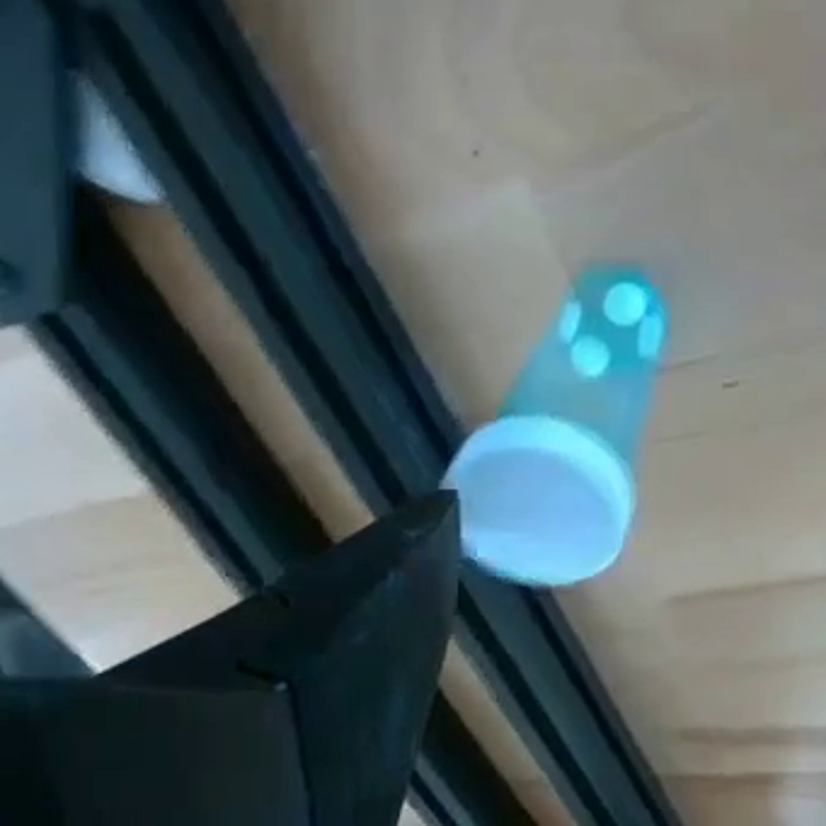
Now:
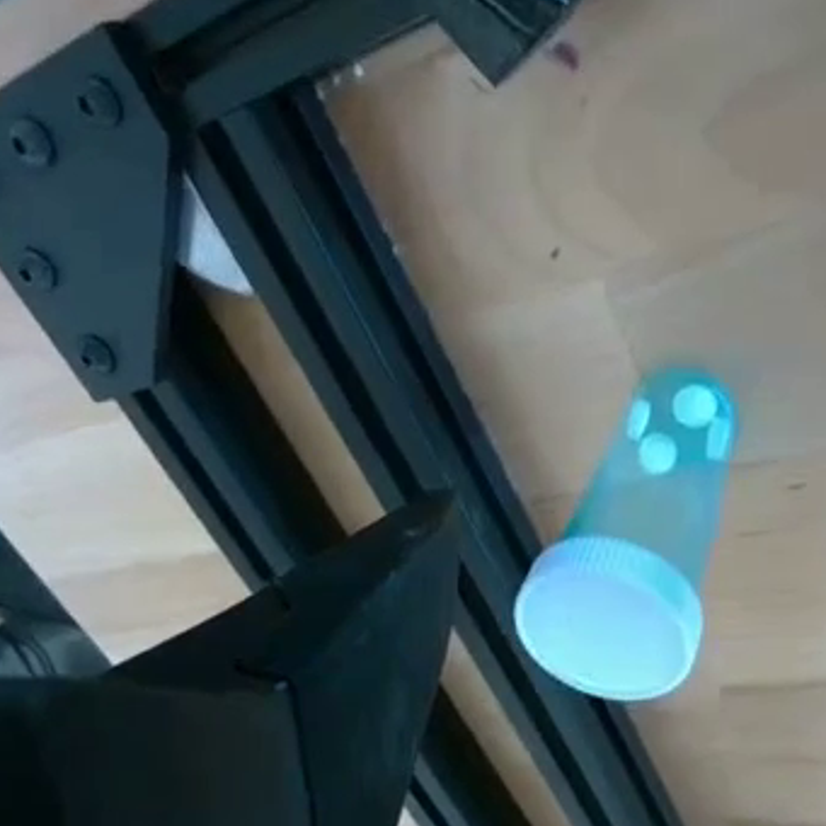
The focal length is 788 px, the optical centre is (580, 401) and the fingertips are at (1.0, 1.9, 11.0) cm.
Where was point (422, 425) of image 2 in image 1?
[352, 342]
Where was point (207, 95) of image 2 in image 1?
out of view
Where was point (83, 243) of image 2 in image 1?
out of view
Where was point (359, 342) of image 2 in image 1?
[277, 249]
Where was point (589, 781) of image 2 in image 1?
[540, 700]
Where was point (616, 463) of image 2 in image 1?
[549, 369]
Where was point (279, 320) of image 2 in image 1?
[192, 230]
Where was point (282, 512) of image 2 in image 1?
[212, 445]
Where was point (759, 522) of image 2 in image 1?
[694, 422]
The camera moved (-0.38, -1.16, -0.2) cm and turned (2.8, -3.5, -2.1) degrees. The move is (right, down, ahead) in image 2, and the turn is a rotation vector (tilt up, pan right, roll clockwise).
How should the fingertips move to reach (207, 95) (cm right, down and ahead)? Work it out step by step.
Same point in image 1: out of view, so can't triangulate
Depth by eye ≈ 13.4 cm
Right of the camera = (x - centre x) · depth / focal length = (207 - 580) · 13.4 / 788 = -6.3 cm
Down from the camera = (y - centre y) · depth / focal length = (95 - 401) · 13.4 / 788 = -5.2 cm
Offset = (right, down, depth) - fingertips = (-6.3, -5.2, 13.4) - (1.0, 1.9, 11.0) = (-7.3, -7.1, 2.4) cm
Between the fingers? no
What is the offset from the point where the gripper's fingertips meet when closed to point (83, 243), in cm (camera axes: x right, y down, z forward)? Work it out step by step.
Same point in image 1: out of view, so can't triangulate
Depth by eye ≈ 15.2 cm
Right of the camera = (x - centre x) · depth / focal length = (83 - 580) · 15.2 / 788 = -9.6 cm
Down from the camera = (y - centre y) · depth / focal length = (243 - 401) · 15.2 / 788 = -3.0 cm
Offset = (right, down, depth) - fingertips = (-9.6, -3.0, 15.2) - (1.0, 1.9, 11.0) = (-10.6, -4.9, 4.2) cm
Between the fingers? no
